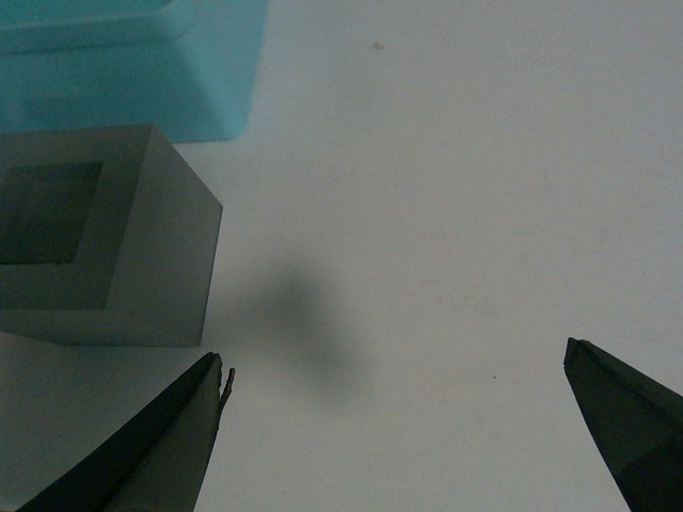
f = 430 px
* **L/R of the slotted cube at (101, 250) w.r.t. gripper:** Left
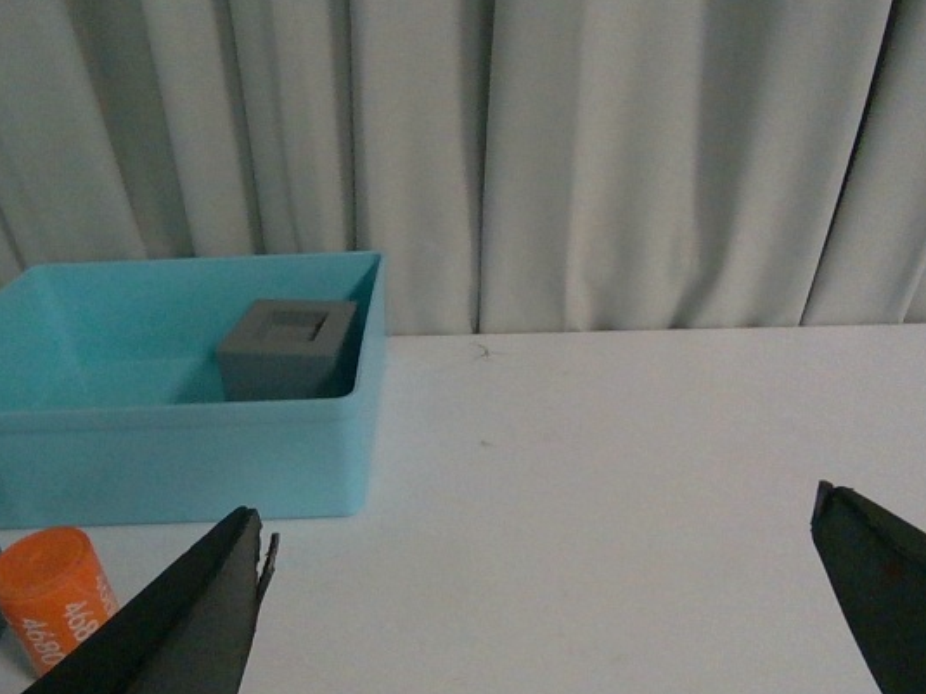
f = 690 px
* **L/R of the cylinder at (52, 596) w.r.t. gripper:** Left
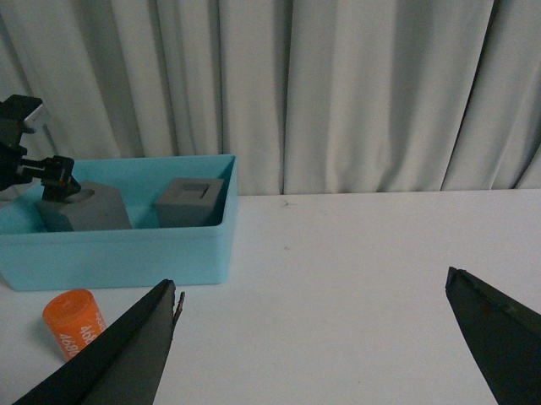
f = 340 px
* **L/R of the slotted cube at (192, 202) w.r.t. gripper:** Left
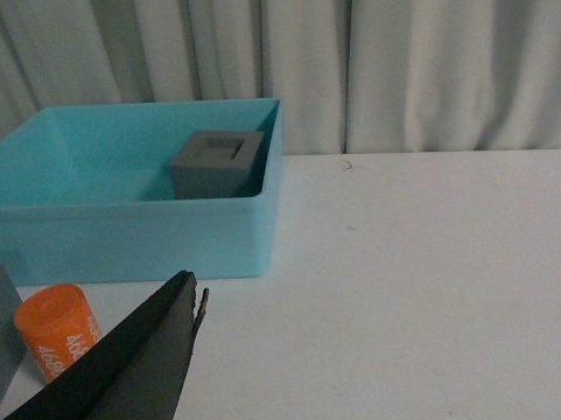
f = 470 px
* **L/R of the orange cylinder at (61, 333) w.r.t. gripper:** Left
